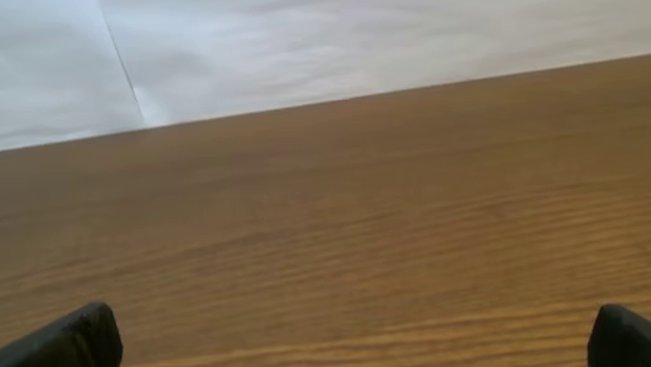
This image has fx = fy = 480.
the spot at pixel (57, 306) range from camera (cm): 38.3
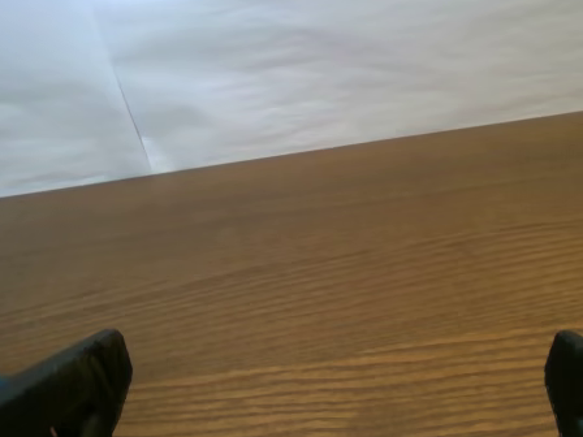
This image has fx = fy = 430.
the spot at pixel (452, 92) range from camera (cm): 59.6
